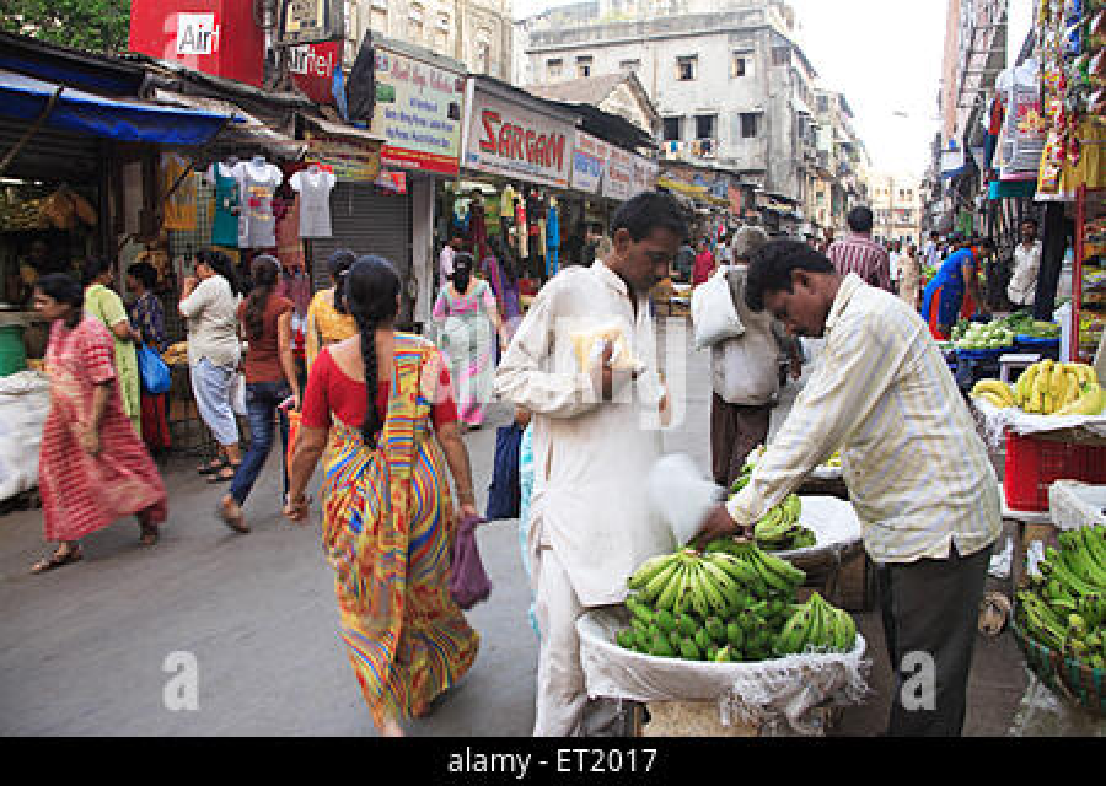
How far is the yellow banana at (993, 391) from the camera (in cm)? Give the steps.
Opposite edges: (972, 387), (1016, 403)
Physical span ≈ 27.1 cm
Span in pixels = √((1016 − 972)² + (403 − 387)²) = 47 px
Focal length ≈ 920 px
Distance = focal length × physical span ÷ span in pixels = 920 × 27.1 ÷ 47 = 530.5 cm
